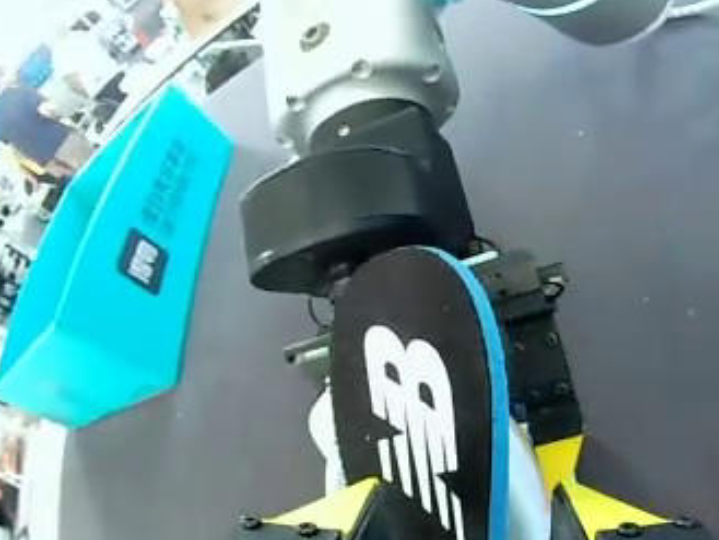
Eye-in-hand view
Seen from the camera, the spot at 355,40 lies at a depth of 18.7 cm.
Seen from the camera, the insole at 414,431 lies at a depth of 11.4 cm.
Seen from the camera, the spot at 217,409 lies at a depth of 36.5 cm.
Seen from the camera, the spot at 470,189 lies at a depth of 32.5 cm.
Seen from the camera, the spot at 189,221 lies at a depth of 50.9 cm.
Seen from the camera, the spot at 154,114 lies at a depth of 50.3 cm.
